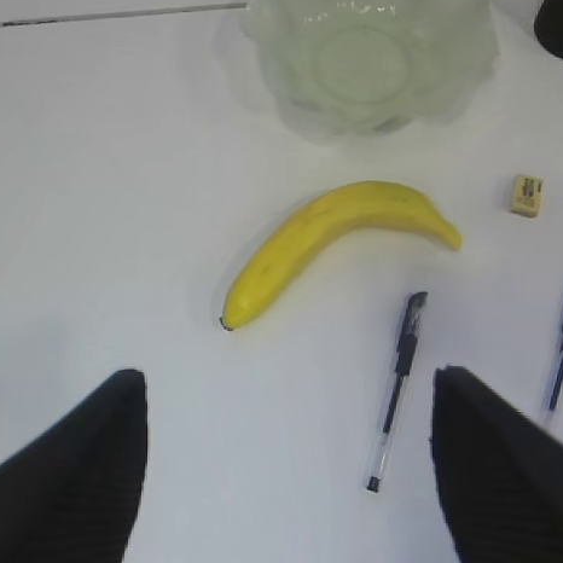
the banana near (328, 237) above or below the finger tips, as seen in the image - Above.
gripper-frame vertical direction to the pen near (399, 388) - Down.
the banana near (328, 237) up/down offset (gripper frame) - Down: 81 mm.
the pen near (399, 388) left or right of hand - Right.
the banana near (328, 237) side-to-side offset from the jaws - Right: 33 mm.
